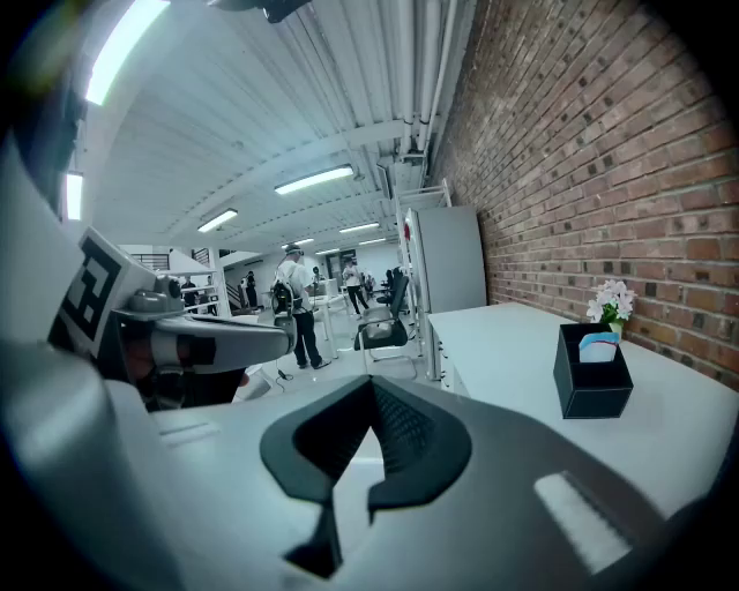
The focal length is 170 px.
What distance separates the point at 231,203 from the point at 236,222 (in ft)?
2.809

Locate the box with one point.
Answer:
[591,381]

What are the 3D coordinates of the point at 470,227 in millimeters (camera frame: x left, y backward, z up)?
(-765, -1199, 494)

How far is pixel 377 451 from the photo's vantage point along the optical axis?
2.971 feet

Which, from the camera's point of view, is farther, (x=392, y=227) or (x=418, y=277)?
(x=392, y=227)

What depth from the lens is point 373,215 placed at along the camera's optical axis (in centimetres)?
379.7

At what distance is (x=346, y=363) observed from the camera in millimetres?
2074

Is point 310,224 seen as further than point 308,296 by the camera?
Yes

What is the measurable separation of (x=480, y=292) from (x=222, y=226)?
16.193ft

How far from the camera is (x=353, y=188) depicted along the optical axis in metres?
3.140

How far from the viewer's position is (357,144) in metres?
1.703

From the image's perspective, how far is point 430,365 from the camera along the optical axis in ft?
4.536

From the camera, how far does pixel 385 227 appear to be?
3.866m

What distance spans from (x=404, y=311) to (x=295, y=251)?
8.378ft

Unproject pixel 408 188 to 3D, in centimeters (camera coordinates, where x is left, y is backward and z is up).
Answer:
(-63.9, -275.6, 180.5)

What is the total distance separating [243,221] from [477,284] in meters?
4.608

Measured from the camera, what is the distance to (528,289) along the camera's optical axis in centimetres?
80.2

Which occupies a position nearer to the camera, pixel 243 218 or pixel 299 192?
pixel 299 192
